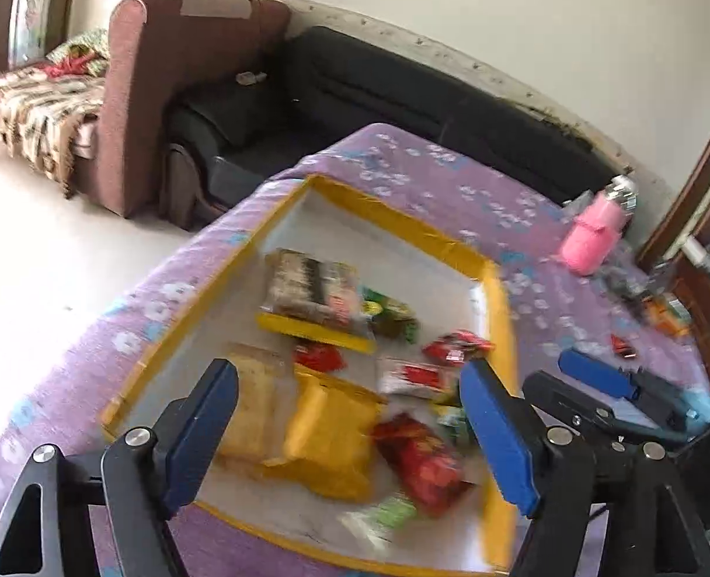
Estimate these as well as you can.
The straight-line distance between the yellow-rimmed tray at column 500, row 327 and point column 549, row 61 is 169.4cm.
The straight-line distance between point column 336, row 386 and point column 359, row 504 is 7.7cm.
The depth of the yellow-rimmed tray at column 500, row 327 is 31.2cm.
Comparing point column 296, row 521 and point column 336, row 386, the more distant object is point column 336, row 386.
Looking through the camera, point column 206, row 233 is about 30.9cm away.
